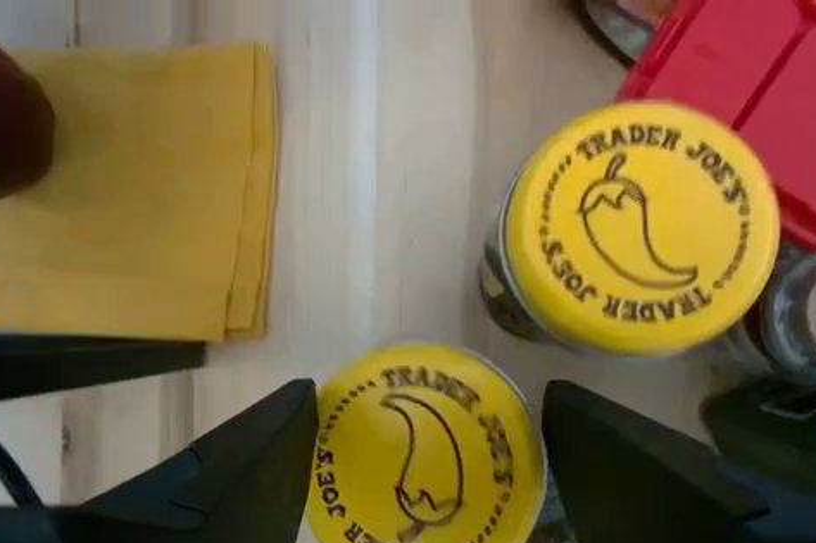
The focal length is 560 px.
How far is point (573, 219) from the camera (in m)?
0.106
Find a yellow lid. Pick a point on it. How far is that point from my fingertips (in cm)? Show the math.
Where the fingertips would meet: pixel (425, 414), depth ≈ 11.0 cm
Yellow lid: pixel (640, 216), depth ≈ 10.4 cm
Ahead = object depth - fingertip depth = 10.4 - 11.0 = -0.6 cm
Right of the fingertips ≈ 4.0 cm
Down from the fingertips ≈ -3.8 cm
Straight-line distance = √(ahead² + right² + down²) = √((-0.6)² + 4.0² + (-3.8)²) = 5.5 cm
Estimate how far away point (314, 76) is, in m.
0.223
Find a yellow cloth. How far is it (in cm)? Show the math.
Pixel: (119, 252)
Opposite edges: (60, 331), (74, 51)
Size in the image = √((74 - 60)² + (331 - 51)²) = 280 px
True size ≈ 11.8 cm
Distance from the camera = focal length × true size / size in the image = 560 × 11.8 / 280 = 23.6 cm
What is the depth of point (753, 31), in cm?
12.7
